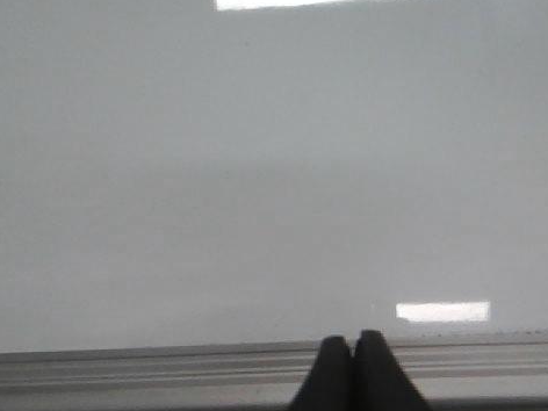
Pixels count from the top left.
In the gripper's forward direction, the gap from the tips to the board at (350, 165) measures 0.08 meters.
